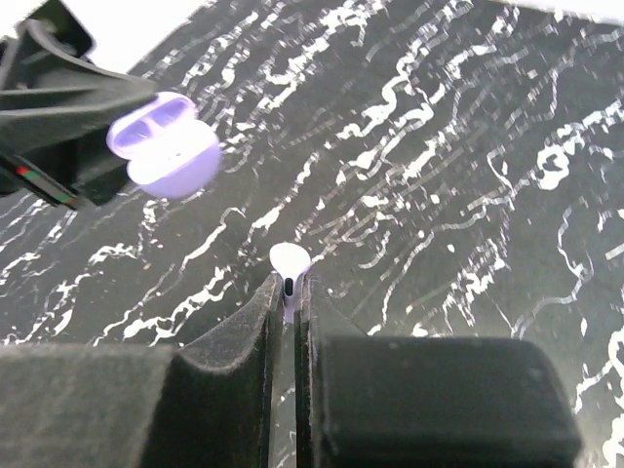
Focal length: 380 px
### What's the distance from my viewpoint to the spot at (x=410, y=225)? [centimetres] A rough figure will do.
33 centimetres.

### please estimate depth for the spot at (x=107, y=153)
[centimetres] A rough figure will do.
22 centimetres.

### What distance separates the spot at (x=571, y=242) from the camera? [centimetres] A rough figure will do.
28 centimetres.

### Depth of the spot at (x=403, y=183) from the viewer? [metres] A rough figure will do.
0.35 metres.

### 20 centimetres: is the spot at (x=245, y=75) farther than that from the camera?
Yes.

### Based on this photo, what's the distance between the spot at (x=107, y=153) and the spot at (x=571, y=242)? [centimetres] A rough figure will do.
32 centimetres.

